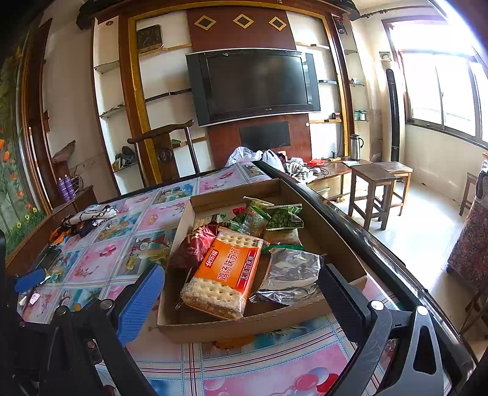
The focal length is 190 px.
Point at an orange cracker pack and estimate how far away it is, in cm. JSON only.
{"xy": [225, 274], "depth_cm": 17.9}
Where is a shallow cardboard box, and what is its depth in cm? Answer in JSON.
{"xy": [244, 327], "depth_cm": 13.9}
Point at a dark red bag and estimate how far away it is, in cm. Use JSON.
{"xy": [194, 246], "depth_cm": 19.4}
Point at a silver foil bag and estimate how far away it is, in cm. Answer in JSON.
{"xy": [293, 274], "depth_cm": 18.5}
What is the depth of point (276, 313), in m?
0.133
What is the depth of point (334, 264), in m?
0.206
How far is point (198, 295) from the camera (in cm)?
15.8
